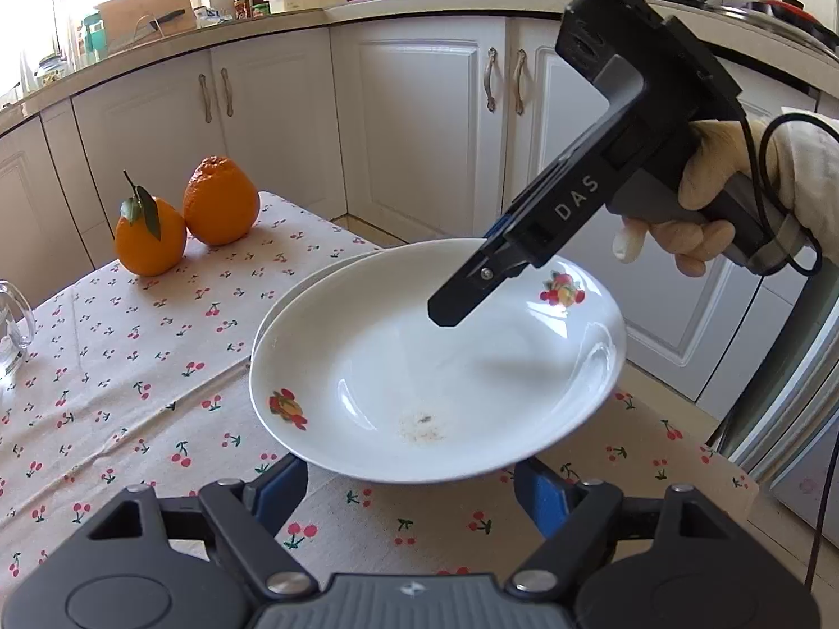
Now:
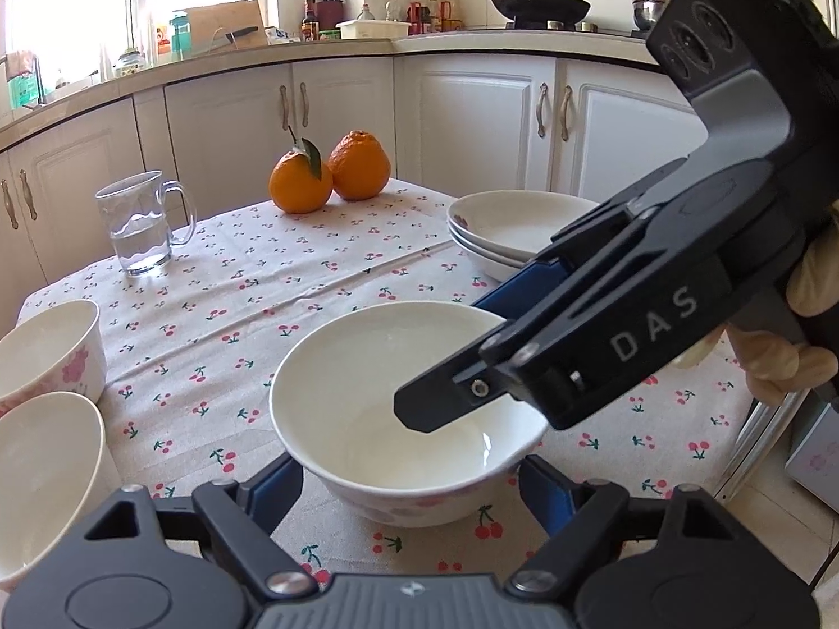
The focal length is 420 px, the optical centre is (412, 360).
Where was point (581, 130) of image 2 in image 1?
[539, 101]
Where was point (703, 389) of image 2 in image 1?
out of view
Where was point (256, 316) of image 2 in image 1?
[60, 481]
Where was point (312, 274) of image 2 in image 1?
[121, 406]
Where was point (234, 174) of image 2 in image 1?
[156, 178]
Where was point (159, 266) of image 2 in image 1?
[8, 374]
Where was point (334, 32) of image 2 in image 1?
[266, 6]
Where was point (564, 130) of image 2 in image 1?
[518, 102]
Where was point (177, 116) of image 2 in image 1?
[89, 127]
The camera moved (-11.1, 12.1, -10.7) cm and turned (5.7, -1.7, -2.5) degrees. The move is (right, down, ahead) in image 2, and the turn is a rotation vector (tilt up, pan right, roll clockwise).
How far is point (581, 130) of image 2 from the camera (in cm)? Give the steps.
In image 1: (539, 101)
Lens distortion: too large to triangulate
Depth: about 82.7 cm
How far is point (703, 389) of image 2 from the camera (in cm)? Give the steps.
In image 1: out of view, so can't triangulate
Depth: about 22.6 cm
